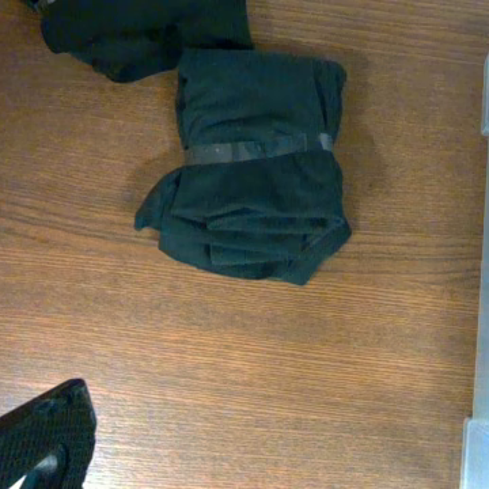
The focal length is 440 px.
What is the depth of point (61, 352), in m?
0.314
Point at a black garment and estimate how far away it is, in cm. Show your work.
Location: (247, 218)
Edges: (237, 276), (260, 53)
Size in the image = sqrt((260 - 237)^2 + (276 - 53)^2) = 224 px
Actual size ≈ 15.2 cm
Distance = focal length * actual size / size in the image = 440 * 15.2 / 224 = 29.9 cm
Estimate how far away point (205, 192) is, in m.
0.289
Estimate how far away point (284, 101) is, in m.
0.291
